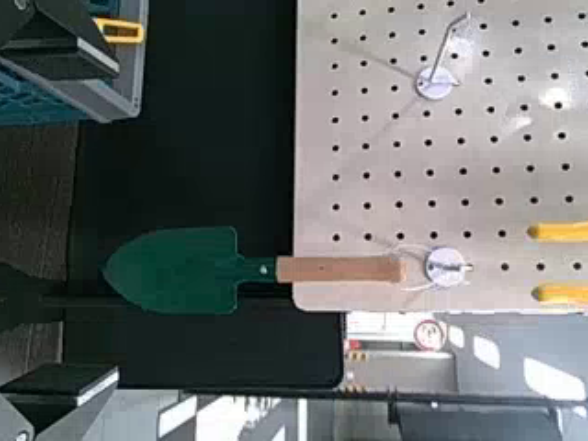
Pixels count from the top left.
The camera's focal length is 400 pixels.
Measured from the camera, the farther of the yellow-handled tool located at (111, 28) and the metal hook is the metal hook.
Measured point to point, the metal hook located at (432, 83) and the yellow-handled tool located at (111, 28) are 279mm apart.
